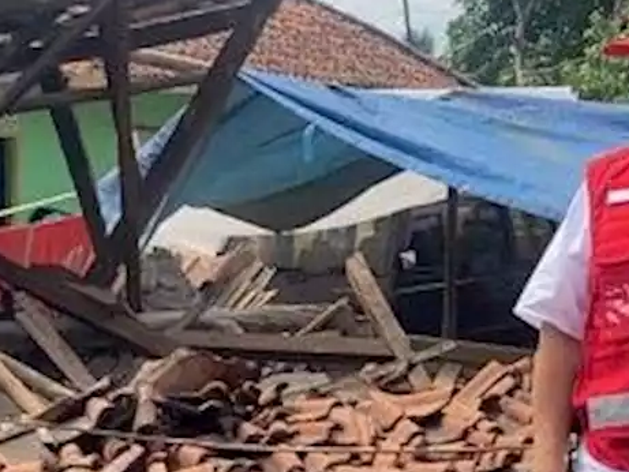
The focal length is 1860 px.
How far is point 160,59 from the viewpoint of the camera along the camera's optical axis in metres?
14.5

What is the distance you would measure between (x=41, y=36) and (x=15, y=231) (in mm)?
5992

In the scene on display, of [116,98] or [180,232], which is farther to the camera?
[180,232]

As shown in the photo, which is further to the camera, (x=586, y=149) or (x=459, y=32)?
(x=459, y=32)

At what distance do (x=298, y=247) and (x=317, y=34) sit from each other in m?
12.5

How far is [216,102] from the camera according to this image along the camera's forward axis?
1006cm

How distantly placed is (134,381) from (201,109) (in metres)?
3.55

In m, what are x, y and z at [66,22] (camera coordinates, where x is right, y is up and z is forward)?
(-1.22, 1.05, 9.06)

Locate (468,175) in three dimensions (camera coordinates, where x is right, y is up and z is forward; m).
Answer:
(0.85, 0.33, 10.23)

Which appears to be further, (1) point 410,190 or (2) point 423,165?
(1) point 410,190

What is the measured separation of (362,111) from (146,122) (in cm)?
1139

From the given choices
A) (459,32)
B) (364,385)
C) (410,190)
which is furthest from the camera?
(459,32)

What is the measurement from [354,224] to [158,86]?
291 cm

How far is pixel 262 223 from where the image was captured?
13782 millimetres

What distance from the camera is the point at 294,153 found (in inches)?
493

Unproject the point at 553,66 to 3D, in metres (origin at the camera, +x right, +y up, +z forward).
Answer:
(3.42, 2.43, 26.57)

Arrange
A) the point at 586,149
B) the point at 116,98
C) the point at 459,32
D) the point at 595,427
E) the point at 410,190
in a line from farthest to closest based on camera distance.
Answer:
the point at 459,32 > the point at 410,190 > the point at 586,149 > the point at 116,98 > the point at 595,427

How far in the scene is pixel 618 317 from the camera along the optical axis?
3.44m

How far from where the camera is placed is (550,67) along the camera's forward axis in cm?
2657

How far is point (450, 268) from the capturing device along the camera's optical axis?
11873 millimetres

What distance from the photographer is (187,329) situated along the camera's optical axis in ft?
32.1

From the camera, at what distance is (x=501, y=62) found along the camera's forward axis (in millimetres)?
28235

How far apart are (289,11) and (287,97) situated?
1544 centimetres
